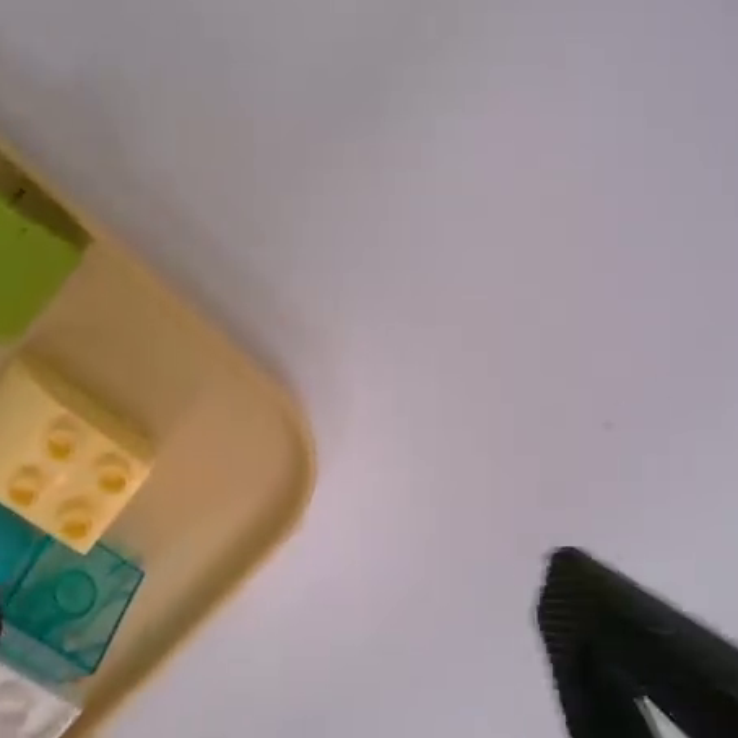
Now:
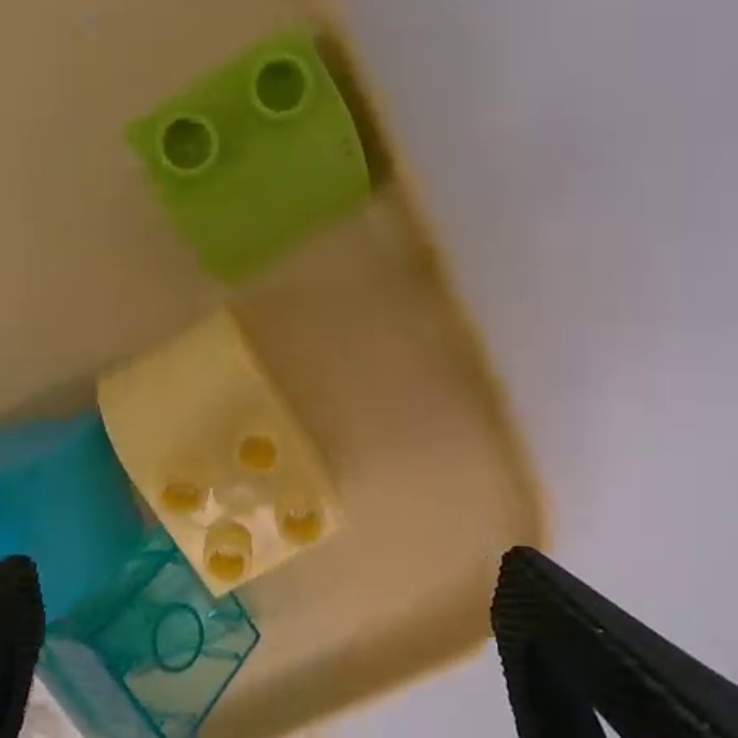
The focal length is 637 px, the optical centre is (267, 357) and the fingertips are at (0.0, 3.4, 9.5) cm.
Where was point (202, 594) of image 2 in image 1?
[85, 558]
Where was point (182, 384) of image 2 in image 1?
[4, 420]
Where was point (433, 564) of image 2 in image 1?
[245, 471]
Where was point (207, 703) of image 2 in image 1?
[110, 631]
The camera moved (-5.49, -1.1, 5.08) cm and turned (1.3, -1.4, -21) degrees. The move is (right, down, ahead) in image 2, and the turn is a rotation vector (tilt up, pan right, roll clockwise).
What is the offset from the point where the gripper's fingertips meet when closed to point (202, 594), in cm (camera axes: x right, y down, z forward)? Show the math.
Match in image 1: (85, 558)
Lens distortion: small
With the camera's turn undone = (85, 558) rotated by (-1.3, 1.4, 21) degrees = (38, 496)
Shift in x = 38 − 202 = -164 px
Pixels from centre = 38 − 267 = -229 px
Depth = (focal length × move right − pixels from centre × move ahead) / shift = (637 × (-5.49) − (-229) × 5.08) / (-164) = (-3497.13 − (-1163.32)) / (-164) = -2333.81 / (-164) = 14.2 cm
Right of the camera = (x − centre x) × depth / focal length = (202 − 267) × 14.2 / 637 = -1.4 cm
Down from the camera = (y − centre y) × depth / focal length = (594 − 357) × 14.2 / 637 = 5.3 cm
From the fingertips = (right, down, depth) − fingertips = (-1.4, 5.3, 14.2) − (0.0, 3.4, 9.5) = (-1.4, 1.9, 4.7) cm
Between the fingers? no
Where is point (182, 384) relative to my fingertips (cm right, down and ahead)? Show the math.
Match in image 1: (4, 420)
Lens distortion: small
With the camera's turn undone = (4, 420) rotated by (-1.3, 1.4, 21) degrees = (14, 339)
Shift in x = 14 − 182 = -168 px
Pixels from centre = 14 − 267 = -253 px
Depth = (focal length × move right − pixels from centre × move ahead) / shift = (637 × (-5.49) − (-253) × 5.08) / (-168) = (-3497.13 − (-1285.24)) / (-168) = -2211.89 / (-168) = 13.2 cm
Right of the camera = (x − centre x) × depth / focal length = (182 − 267) × 13.2 / 637 = -1.8 cm
Down from the camera = (y − centre y) × depth / focal length = (384 − 357) × 13.2 / 637 = 0.6 cm
From the fingertips = (right, down, depth) − fingertips = (-1.8, 0.6, 13.2) − (0.0, 3.4, 9.5) = (-1.8, -2.8, 3.7) cm
Between the fingers? no
